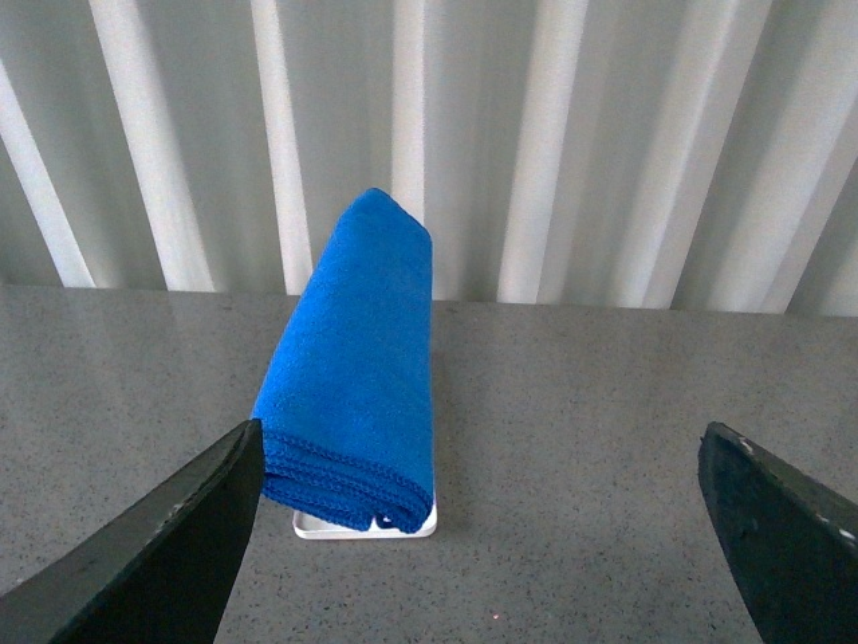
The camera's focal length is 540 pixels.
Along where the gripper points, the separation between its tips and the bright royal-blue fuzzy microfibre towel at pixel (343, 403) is 14.5 centimetres.
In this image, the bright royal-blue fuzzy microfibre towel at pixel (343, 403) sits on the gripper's left.
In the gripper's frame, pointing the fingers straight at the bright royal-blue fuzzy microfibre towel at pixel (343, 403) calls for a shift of 5.3 centimetres to the left and 10.3 centimetres down.
